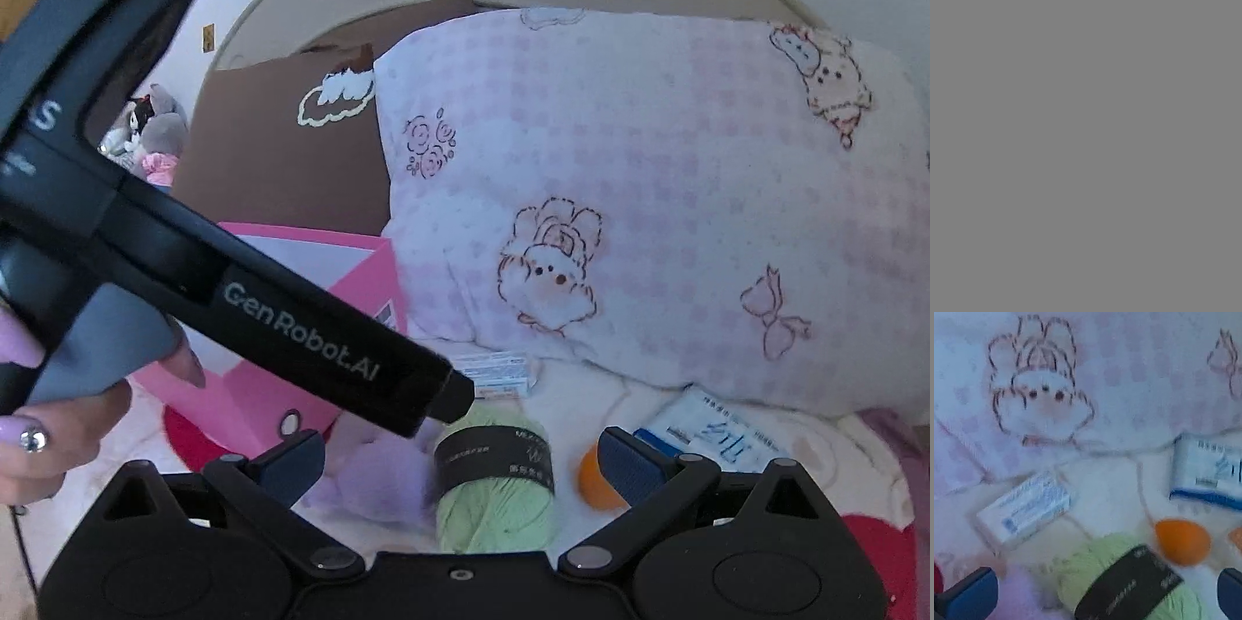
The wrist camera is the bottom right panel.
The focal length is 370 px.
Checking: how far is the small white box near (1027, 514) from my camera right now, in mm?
Along the camera's viewing axis, the small white box near (1027, 514) is 332 mm out.
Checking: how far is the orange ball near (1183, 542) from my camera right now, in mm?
Along the camera's viewing axis, the orange ball near (1183, 542) is 308 mm out.
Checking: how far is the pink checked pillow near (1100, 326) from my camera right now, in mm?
Along the camera's viewing axis, the pink checked pillow near (1100, 326) is 341 mm out.
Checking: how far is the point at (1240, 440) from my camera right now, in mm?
Along the camera's viewing axis, the point at (1240, 440) is 402 mm out.
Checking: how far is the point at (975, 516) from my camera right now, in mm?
Along the camera's viewing axis, the point at (975, 516) is 349 mm out.
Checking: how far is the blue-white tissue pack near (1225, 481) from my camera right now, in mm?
Along the camera's viewing axis, the blue-white tissue pack near (1225, 481) is 363 mm out.
